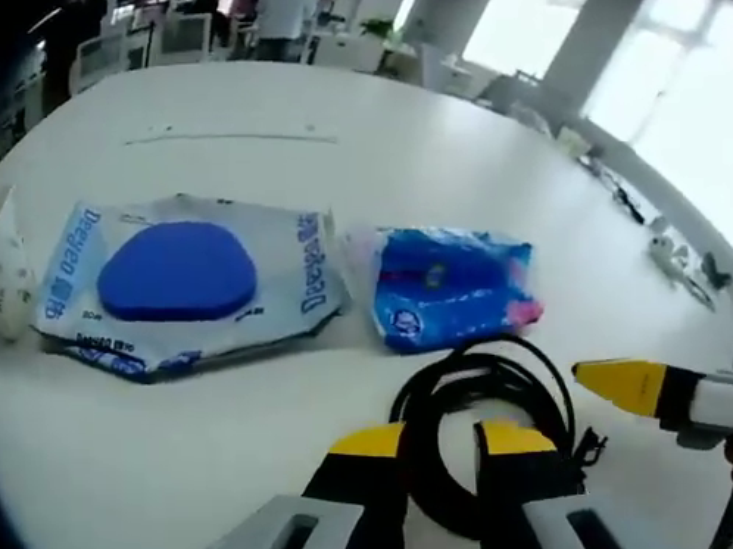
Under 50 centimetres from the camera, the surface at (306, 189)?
yep

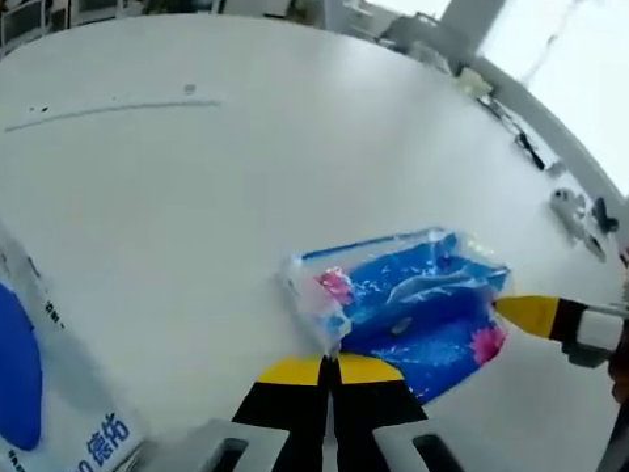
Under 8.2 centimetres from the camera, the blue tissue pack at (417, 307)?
nope

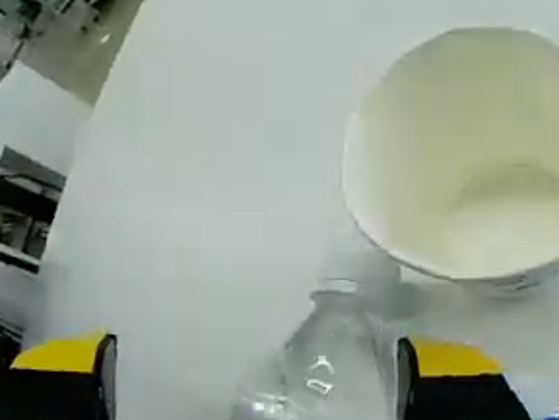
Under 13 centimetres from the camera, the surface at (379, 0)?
nope

